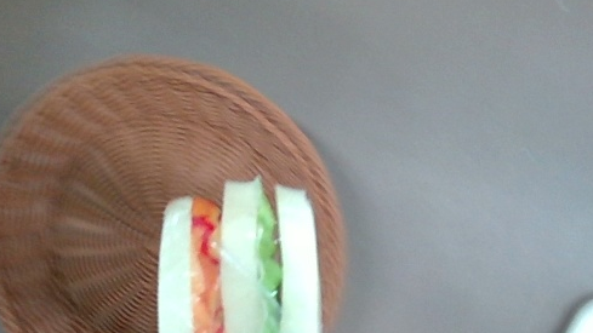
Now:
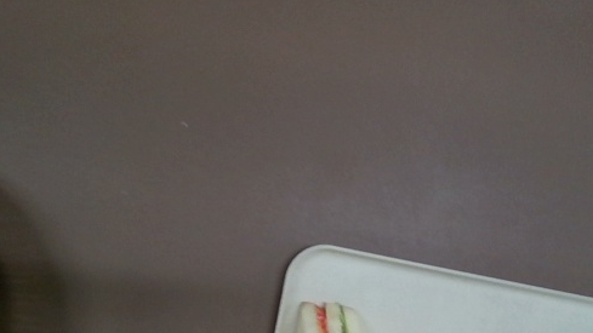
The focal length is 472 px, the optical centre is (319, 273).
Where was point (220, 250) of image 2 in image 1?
[518, 276]
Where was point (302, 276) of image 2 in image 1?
[587, 320]
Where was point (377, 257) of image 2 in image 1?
out of view
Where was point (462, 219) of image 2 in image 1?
out of view
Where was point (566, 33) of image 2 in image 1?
out of view
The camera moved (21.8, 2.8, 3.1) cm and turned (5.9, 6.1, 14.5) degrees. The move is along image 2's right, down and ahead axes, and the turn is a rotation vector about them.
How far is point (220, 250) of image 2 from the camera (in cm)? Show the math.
Match in image 1: (518, 276)
Lens distortion: small
With the camera's turn undone = (518, 276) rotated by (-5.9, -6.1, -14.5) degrees = (462, 281)
Shift in x = 462 - 220 = 242 px
Pixels from centre = 462 - 319 = 143 px
Depth = (focal length * move right - pixels from centre * move ahead) / shift = (472 * 21.8 - 143 * 3.1) / 242 = (10289.6 - 443.3) / 242 = 9846.3 / 242 = 40.7 cm
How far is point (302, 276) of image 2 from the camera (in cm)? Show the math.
Match in image 1: (587, 320)
Lens distortion: small
With the camera's turn undone = (587, 320) rotated by (-5.9, -6.1, -14.5) degrees = (535, 306)
Shift in x = 535 - 302 = 233 px
Pixels from centre = 535 - 319 = 216 px
Depth = (focal length * move right - pixels from centre * move ahead) / shift = (472 * 21.8 - 216 * 3.1) / 233 = (10289.6 - 669.6) / 233 = 9620 / 233 = 41.3 cm
